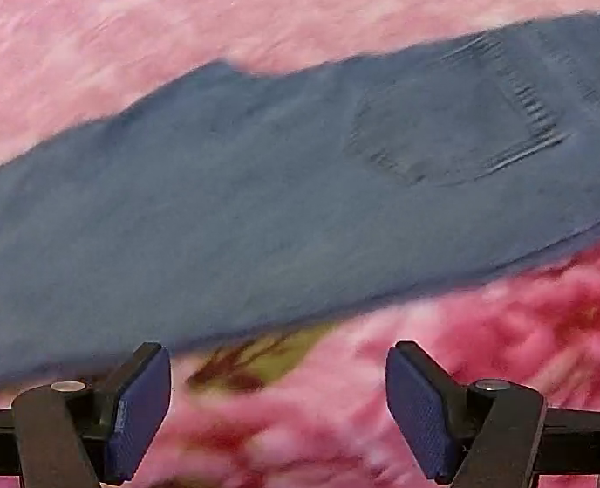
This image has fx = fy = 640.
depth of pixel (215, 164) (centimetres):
42.8
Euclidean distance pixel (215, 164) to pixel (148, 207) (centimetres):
5.4
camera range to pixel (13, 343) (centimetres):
33.7
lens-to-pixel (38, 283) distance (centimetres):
37.1
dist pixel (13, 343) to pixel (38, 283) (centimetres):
4.7
